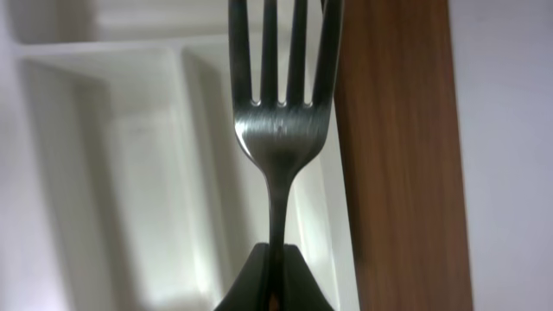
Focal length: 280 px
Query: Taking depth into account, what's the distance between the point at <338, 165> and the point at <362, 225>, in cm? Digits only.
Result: 10
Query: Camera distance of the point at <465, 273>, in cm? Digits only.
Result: 34
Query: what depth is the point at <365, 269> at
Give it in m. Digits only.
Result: 0.30
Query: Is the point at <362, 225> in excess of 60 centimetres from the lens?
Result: no
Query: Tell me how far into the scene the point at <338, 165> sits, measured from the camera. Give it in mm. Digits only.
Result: 237
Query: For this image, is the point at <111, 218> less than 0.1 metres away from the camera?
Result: no
